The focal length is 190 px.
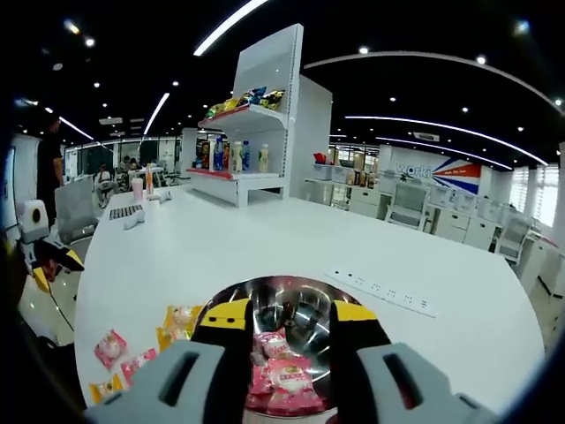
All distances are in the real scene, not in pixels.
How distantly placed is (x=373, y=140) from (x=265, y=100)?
608.3cm

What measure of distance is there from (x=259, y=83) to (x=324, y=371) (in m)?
1.52

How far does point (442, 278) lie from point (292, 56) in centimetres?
139.6

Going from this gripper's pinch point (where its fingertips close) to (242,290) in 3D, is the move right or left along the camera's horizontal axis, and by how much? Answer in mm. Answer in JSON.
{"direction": "left", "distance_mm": 75}

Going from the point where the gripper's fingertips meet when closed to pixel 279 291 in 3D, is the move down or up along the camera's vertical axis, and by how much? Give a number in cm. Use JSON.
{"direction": "down", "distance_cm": 5.1}

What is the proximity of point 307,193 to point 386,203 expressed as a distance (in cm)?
133.7

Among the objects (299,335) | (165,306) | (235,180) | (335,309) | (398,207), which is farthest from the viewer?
(398,207)

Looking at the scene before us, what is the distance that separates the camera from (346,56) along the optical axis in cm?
197.5

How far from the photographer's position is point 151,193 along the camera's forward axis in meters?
1.11

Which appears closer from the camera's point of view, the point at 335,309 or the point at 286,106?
the point at 335,309

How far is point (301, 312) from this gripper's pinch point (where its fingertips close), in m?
0.11

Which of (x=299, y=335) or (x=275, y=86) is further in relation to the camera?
(x=275, y=86)

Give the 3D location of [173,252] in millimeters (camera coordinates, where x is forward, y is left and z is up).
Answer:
(442, 330, -110)

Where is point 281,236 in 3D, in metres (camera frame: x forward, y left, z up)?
(0.627, 0.032, -0.079)

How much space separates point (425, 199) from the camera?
166.6 centimetres

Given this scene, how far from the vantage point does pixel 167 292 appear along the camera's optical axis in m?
0.29

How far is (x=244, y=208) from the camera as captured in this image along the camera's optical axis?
36.75 inches

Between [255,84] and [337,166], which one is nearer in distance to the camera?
[255,84]

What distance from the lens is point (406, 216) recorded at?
1848mm

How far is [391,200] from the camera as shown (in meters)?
2.00

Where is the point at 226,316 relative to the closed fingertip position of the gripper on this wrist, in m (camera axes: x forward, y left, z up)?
(-0.051, 0.043, 0.005)

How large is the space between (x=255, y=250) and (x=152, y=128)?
7.63 metres

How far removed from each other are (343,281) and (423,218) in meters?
1.91

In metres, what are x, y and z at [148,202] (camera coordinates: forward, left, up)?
(0.902, 0.873, 0.063)

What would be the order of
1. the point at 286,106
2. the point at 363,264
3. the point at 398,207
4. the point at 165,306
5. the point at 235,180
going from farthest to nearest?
1. the point at 398,207
2. the point at 286,106
3. the point at 235,180
4. the point at 363,264
5. the point at 165,306

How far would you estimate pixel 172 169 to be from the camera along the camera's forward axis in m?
6.38

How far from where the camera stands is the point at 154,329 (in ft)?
0.64
